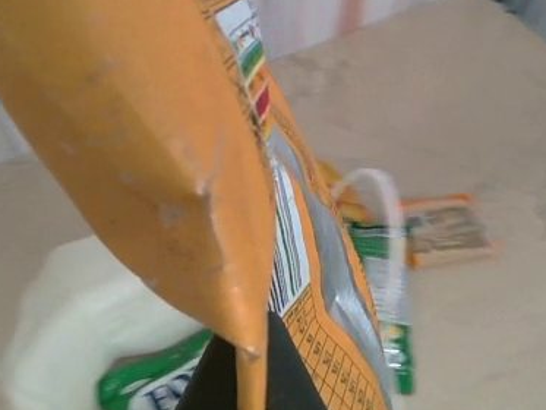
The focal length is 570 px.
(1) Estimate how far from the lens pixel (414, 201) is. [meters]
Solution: 0.657m.
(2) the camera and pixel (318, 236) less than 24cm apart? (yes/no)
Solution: Yes.
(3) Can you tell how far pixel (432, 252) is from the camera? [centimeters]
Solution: 61.2cm.
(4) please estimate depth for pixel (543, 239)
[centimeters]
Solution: 64.2cm.
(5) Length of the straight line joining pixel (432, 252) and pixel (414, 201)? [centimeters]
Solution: 7.0cm.
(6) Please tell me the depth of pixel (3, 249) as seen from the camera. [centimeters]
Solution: 60.5cm.
